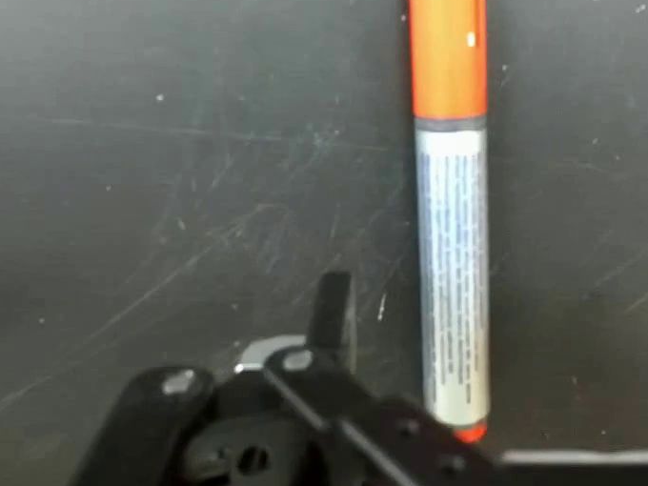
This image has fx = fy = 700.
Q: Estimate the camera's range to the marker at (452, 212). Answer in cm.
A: 17.6 cm
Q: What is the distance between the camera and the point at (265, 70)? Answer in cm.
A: 18.1 cm
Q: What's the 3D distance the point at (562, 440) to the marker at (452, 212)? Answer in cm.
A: 9.3 cm
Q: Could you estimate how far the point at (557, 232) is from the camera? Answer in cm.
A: 19.3 cm
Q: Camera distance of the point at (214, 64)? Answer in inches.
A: 7.1 in
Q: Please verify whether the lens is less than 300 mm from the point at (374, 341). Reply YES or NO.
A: YES
